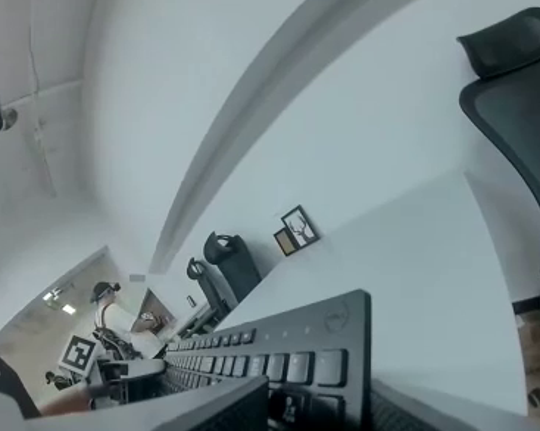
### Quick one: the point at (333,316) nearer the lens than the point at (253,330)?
Yep

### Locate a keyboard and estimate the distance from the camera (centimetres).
(287,340), 11 centimetres

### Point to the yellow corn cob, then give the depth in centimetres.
I can't see the yellow corn cob here.

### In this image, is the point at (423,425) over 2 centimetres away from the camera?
Yep

